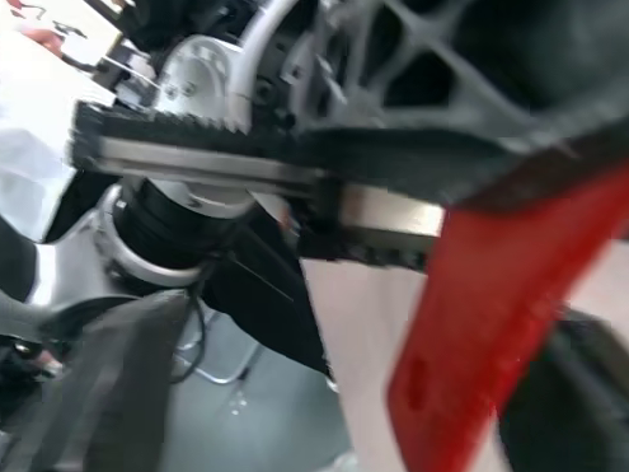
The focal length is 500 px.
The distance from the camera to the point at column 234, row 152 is 4.1 inches.
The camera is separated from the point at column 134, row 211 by 9.0 inches.
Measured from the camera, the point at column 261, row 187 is 4.2 inches away.
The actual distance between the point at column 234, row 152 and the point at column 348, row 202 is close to 1.0 inches.
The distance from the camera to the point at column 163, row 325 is 3.4 inches.
